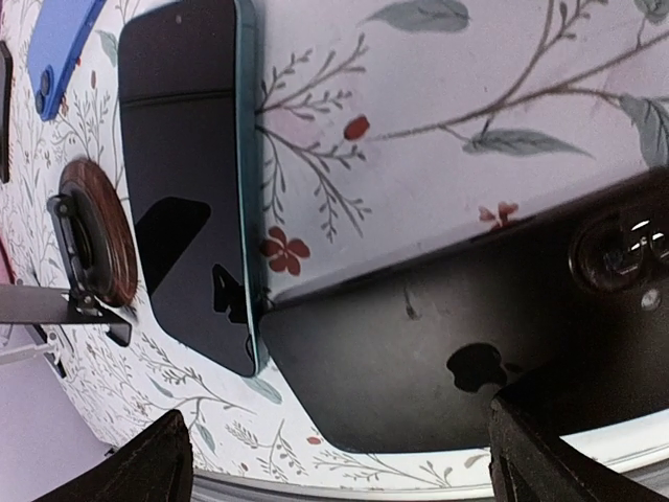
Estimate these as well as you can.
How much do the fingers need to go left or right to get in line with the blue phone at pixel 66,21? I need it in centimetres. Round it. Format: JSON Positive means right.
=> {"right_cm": -15}
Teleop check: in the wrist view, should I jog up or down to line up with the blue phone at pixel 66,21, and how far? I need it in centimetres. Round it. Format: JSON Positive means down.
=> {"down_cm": -15}
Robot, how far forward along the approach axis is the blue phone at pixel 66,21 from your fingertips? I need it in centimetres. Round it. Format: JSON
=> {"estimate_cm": 11}
